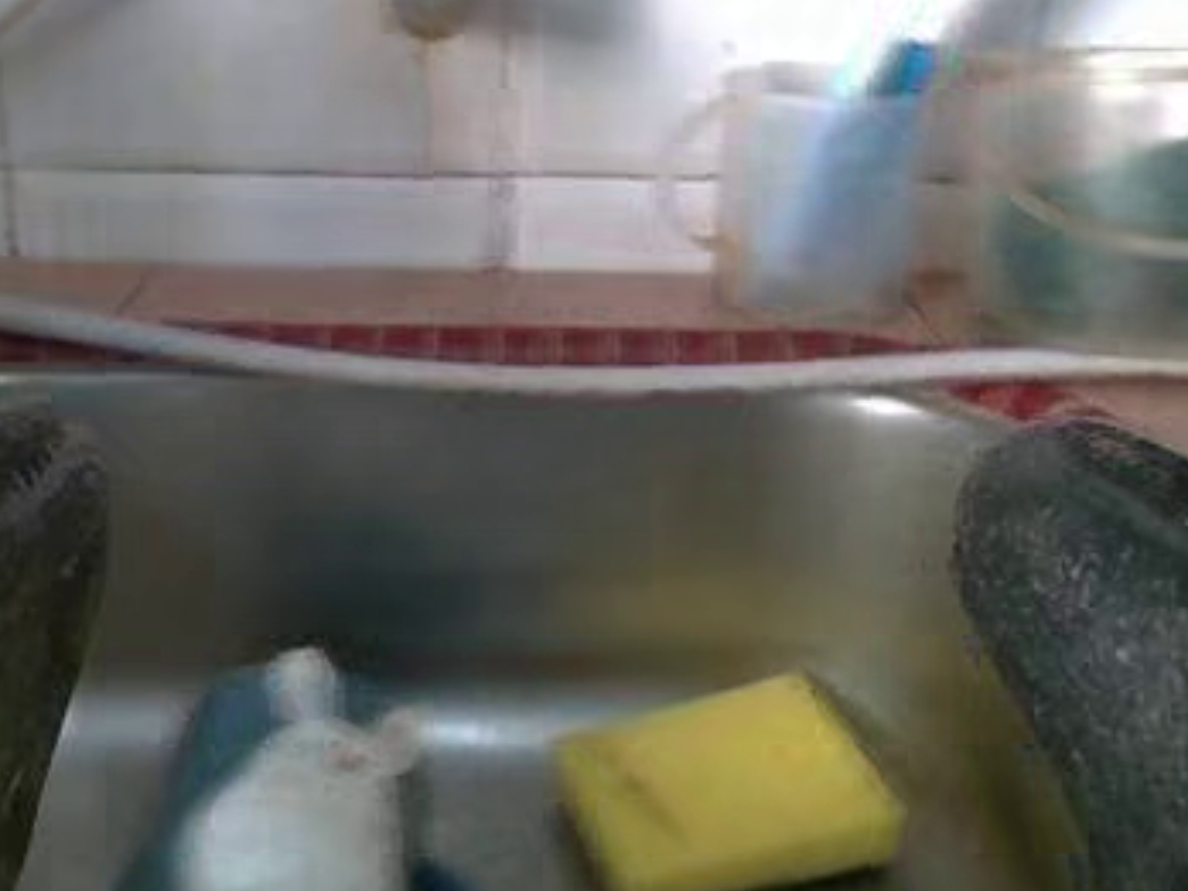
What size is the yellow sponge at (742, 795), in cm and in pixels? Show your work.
True span ≈ 9.6 cm
Opposite edges: (586, 839), (865, 761)
Span in pixels = √((865 - 586)² + (839 - 761)²) = 290 px
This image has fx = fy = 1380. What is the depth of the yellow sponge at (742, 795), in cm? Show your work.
Distance = focal length · true span / span in pixels = 1380 · 9.6 / 290 = 45.7 cm
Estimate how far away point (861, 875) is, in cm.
43.9
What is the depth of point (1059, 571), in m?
0.089
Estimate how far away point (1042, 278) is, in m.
0.416
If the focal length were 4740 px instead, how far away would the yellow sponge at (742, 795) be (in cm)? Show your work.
Distance = focal length · true span / span in pixels = 4740 · 9.6 / 290 = 156.9 cm
